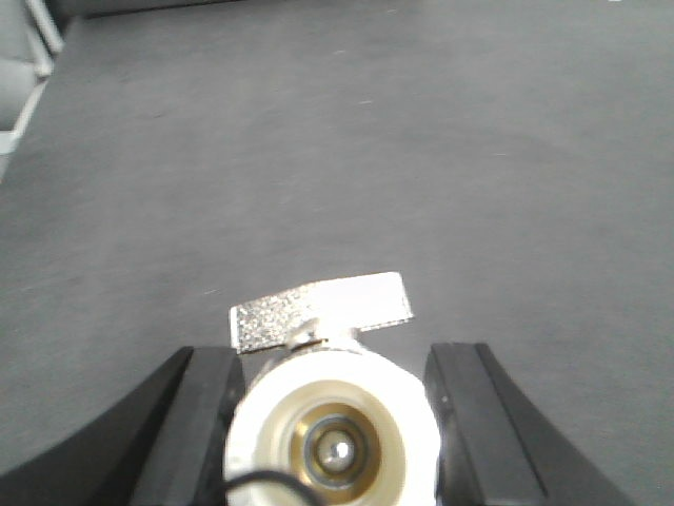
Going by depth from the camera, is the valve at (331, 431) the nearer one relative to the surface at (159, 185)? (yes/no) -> Yes.
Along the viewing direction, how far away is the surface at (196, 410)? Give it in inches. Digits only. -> 3.8
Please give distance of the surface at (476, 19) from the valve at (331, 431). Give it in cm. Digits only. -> 75.6
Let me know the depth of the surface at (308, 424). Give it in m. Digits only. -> 0.112
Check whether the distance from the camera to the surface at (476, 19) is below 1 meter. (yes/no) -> Yes.
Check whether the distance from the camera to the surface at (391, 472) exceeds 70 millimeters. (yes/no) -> Yes.
